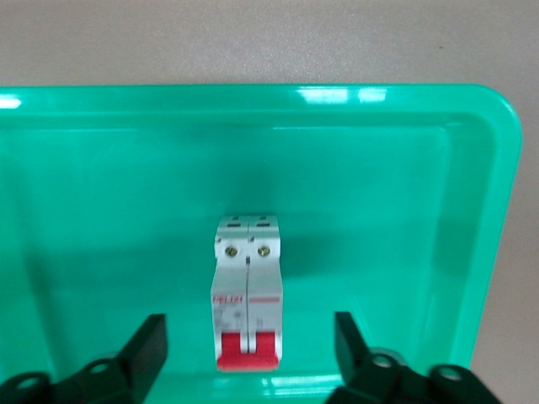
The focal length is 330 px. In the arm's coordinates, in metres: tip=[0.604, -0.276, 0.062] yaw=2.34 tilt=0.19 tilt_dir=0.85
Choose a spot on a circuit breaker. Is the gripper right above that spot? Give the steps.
Circuit breaker: pixel (246, 295)
Going straight down, the gripper lands at: (250, 320)
Error right in the picture ≈ -0.001 m
Error up in the picture ≈ 0.015 m
Picture right, in the arm's axes = (cos(yaw), sin(yaw)) = (cos(2.34), sin(2.34)) = (-0.696, 0.718)
Picture up, in the arm's axes = (-sin(yaw), cos(yaw)) = (-0.718, -0.696)
Move = error right × picture right + error up × picture up = -0.001 × (-0.696, 0.718) + 0.015 × (-0.718, -0.696) = (-0.010, -0.011) m
New position = tip + move = (0.604, -0.276) + (-0.010, -0.011) = (0.594, -0.287) m
Distance to move = √((-0.010)² + (-0.011)²) = 0.015 m
Lined up (within 0.02 m)? 0.015 < 0.02, so yes
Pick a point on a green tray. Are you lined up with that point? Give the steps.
Green tray: pixel (253, 98)
Going straight down, the gripper lands at: (250, 320)
Error right in the picture ≈ 0.004 m
Error up in the picture ≈ 0.108 m
Picture right, in the arm's axes = (cos(yaw), sin(yaw)) = (cos(2.34), sin(2.34)) = (-0.696, 0.718)
Picture up, in the arm's axes = (-sin(yaw), cos(yaw)) = (-0.718, -0.696)
Move = error right × picture right + error up × picture up = 0.004 × (-0.696, 0.718) + 0.108 × (-0.718, -0.696) = (-0.080, -0.072) m
New position = tip + move = (0.604, -0.276) + (-0.080, -0.072) = (0.524, -0.348) m
Distance to move = √((-0.080)² + (-0.072)²) = 0.108 m
Lined up (within 0.02 m)? 0.108 ≥ 0.02, so no
